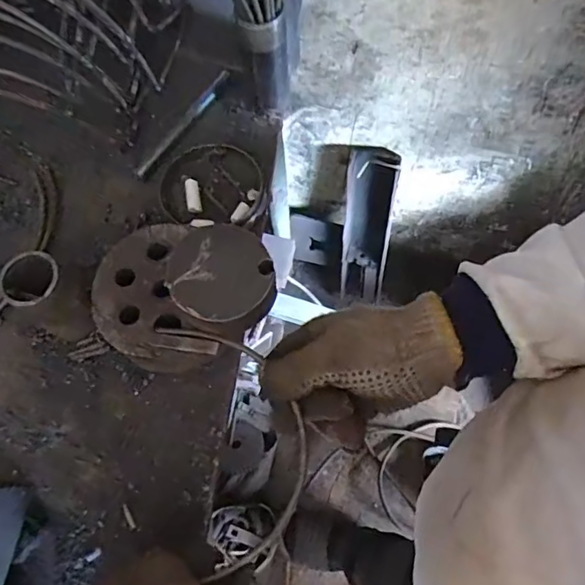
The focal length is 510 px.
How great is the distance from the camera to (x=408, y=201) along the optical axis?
1.17m

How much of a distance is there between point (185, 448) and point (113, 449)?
0.178 feet

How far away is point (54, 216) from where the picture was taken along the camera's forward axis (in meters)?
0.46

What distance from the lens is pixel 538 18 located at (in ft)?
2.38

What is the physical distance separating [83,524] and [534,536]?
0.29m

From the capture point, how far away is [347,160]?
102.4 centimetres

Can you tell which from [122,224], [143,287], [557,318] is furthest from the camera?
[122,224]

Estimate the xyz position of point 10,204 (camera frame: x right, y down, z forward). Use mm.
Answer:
(-257, -80, 464)

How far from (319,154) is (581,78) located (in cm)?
48.1

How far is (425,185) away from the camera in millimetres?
1110

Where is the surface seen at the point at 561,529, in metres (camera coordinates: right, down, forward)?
(0.120, 0.106, 0.228)

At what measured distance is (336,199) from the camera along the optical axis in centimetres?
121.0

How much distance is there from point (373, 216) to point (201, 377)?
794 mm

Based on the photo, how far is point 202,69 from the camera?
517 millimetres

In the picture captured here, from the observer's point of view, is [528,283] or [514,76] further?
[514,76]

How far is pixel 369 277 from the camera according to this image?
1270 millimetres

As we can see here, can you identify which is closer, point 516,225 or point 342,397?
point 342,397

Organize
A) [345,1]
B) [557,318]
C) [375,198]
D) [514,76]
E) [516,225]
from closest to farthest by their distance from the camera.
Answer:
1. [557,318]
2. [345,1]
3. [514,76]
4. [375,198]
5. [516,225]

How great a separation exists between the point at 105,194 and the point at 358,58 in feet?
1.80

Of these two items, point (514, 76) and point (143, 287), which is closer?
point (143, 287)

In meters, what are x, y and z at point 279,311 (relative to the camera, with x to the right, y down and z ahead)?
(-0.028, 0.041, 1.104)

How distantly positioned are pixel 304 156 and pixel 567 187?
54.0 centimetres

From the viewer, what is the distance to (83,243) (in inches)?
17.61
